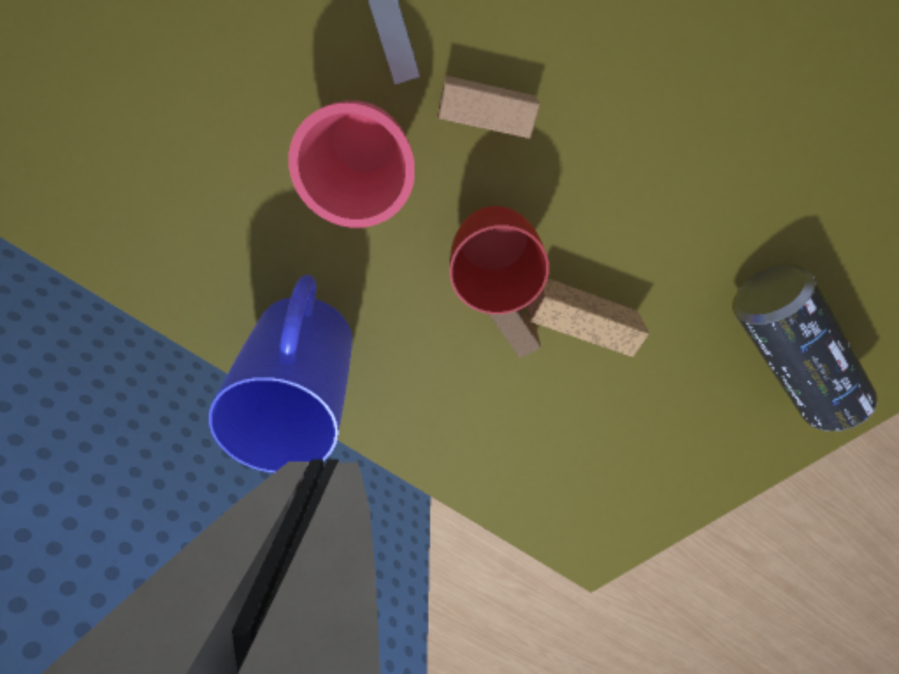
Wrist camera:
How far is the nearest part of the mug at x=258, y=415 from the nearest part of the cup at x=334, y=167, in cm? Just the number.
4.7
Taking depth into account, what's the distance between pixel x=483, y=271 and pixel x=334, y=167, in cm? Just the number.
12.1
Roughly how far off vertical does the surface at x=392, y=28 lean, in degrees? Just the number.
90
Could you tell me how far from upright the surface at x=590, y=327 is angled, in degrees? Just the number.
90
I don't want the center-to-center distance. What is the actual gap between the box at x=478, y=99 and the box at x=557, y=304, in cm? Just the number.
10.3
